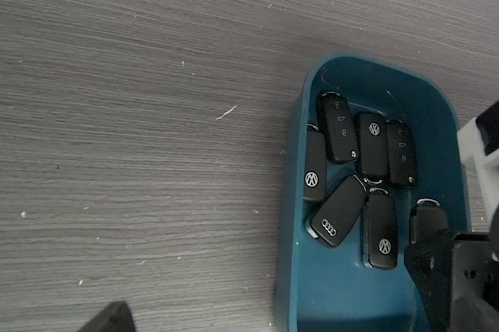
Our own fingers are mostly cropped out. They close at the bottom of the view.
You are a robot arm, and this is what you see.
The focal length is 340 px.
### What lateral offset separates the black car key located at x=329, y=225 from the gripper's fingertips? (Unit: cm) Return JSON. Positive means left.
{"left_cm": -4}

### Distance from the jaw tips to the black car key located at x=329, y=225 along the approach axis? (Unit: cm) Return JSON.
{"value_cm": 16}

